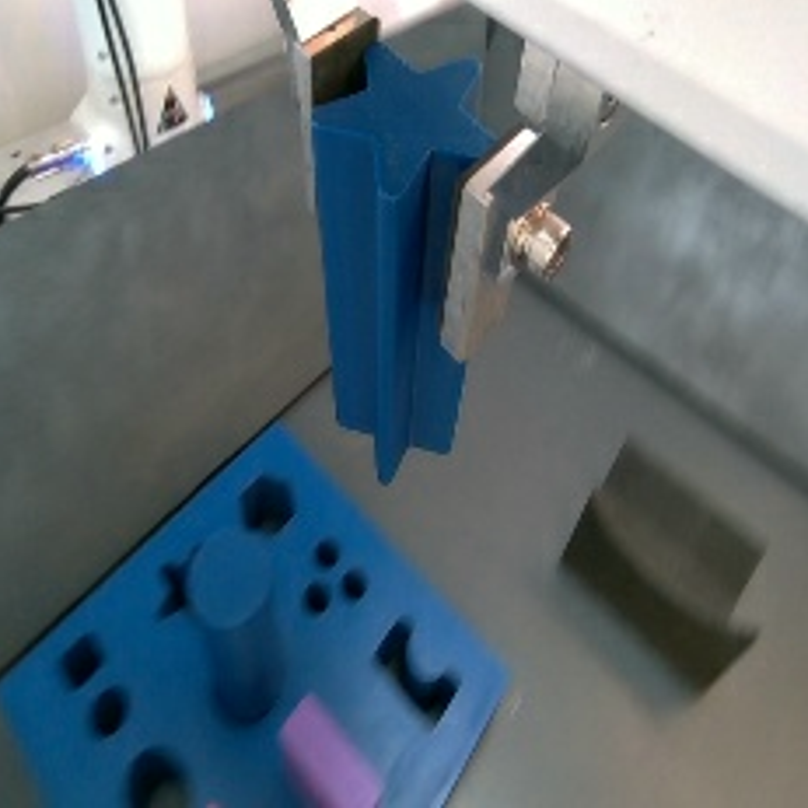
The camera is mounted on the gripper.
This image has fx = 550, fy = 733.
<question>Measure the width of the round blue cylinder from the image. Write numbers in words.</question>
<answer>Four centimetres.</answer>
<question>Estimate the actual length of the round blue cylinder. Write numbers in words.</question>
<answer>Ten centimetres.</answer>
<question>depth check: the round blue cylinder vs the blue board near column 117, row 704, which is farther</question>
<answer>The blue board.</answer>
